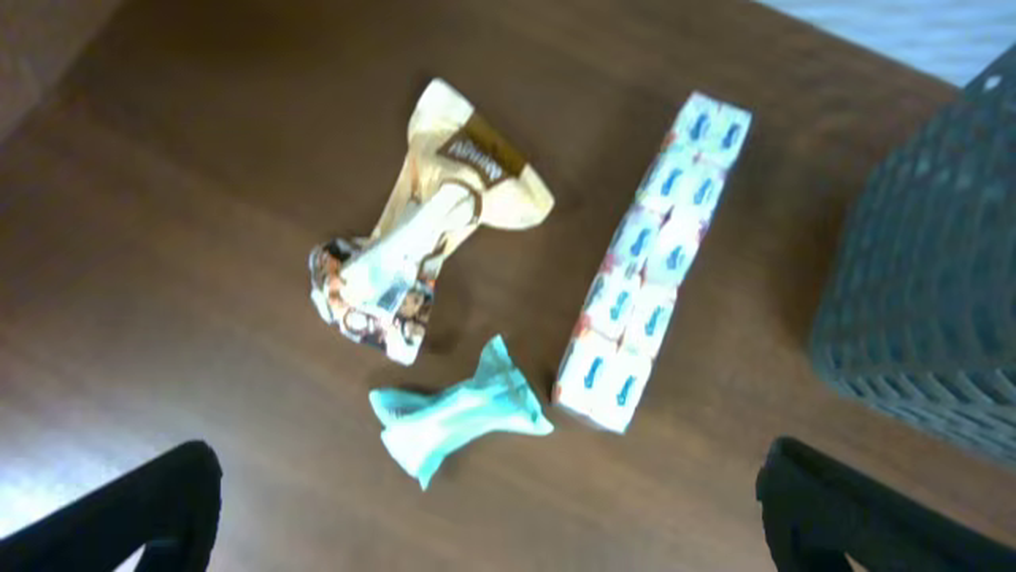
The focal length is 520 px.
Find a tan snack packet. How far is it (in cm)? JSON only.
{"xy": [470, 185], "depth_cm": 42.1}
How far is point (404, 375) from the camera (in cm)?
42.1
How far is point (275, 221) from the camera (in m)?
0.451
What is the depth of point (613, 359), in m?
0.357
